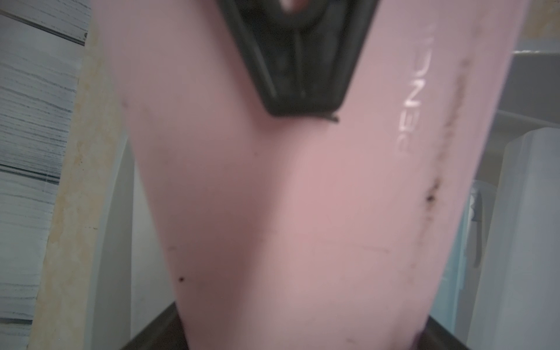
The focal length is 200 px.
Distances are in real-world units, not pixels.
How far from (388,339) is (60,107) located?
1.641ft

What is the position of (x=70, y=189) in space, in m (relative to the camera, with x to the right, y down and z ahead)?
(-0.338, 0.006, 0.305)

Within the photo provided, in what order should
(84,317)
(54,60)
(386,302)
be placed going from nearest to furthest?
1. (386,302)
2. (84,317)
3. (54,60)

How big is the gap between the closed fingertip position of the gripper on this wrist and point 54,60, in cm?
48.2

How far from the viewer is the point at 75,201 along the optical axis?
0.985 ft

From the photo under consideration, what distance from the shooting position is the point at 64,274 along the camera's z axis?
0.976 ft

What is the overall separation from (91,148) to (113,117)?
0.057 metres

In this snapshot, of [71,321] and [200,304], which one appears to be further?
[71,321]

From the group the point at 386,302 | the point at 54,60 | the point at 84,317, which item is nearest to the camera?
the point at 386,302

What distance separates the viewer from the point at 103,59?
1.018 ft

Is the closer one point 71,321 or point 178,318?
point 178,318

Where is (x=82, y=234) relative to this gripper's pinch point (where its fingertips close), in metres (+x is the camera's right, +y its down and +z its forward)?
(-0.306, 0.019, 0.198)

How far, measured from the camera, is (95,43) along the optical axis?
31.7 cm

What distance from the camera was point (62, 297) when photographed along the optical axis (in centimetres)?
29.6

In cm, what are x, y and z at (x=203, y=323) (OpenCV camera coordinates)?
(-2.8, 4.3, 6.5)

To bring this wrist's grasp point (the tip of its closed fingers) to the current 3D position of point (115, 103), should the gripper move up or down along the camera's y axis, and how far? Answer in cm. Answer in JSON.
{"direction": "up", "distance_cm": 16.6}

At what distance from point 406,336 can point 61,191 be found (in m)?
0.467

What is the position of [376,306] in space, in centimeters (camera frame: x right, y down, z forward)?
(2.9, 3.6, 6.2)

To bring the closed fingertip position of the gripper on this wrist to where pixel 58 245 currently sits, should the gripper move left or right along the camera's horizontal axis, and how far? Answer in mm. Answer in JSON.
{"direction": "left", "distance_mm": 356}

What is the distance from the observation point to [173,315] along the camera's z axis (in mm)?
72

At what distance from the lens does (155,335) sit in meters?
0.065

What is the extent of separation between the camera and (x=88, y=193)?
0.295 m

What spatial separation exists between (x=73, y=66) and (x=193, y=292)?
46.8cm

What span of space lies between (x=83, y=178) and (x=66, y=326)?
0.206 m

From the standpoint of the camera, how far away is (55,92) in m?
0.311

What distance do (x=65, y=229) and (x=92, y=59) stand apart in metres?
0.256
